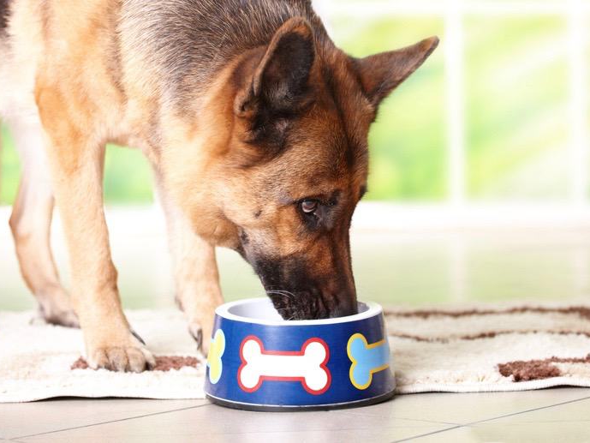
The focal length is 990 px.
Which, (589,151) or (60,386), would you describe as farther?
(589,151)

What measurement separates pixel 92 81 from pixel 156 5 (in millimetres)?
259

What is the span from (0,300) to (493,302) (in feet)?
6.93

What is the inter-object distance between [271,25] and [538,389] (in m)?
1.08

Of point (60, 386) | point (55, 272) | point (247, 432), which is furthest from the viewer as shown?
point (55, 272)

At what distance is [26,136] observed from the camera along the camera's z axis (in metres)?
3.59

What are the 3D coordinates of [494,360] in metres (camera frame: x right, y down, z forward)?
(0.49, 0.34, 2.41)

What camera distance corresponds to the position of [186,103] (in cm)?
243

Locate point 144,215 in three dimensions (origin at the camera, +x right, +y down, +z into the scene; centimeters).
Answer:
(-138, -6, 916)

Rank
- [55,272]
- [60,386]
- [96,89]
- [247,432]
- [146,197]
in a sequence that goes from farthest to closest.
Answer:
[146,197] → [55,272] → [96,89] → [60,386] → [247,432]

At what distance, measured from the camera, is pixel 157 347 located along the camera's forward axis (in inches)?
112

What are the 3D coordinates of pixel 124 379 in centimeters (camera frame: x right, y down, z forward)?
(-39, 36, 231)

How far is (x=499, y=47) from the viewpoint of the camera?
31.4ft

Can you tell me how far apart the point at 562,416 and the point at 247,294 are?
2.54 m

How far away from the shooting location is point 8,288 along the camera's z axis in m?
4.86

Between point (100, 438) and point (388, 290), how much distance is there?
274 cm

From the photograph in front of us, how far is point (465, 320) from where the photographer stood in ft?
10.5

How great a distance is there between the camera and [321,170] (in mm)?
2167

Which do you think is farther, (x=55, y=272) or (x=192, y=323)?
(x=55, y=272)

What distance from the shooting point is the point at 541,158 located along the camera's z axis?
9.52m

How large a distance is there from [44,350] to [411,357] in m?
1.03

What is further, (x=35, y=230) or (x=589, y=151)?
(x=589, y=151)

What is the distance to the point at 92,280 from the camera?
2.65 metres
